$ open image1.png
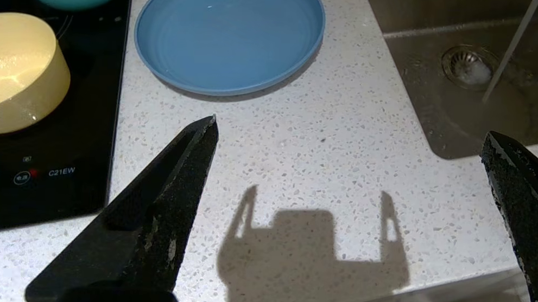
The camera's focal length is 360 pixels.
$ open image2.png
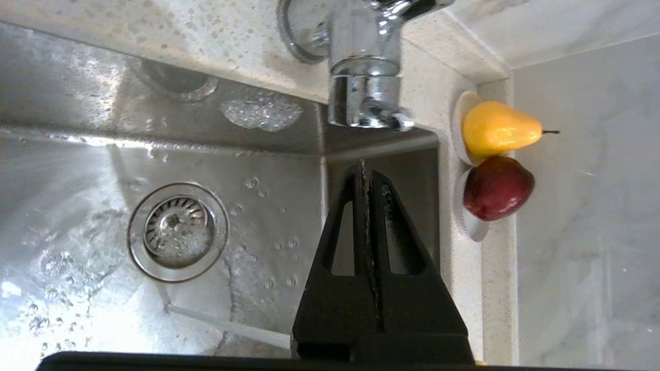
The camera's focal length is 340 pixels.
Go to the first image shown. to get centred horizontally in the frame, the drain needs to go left.
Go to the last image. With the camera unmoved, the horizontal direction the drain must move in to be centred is right.
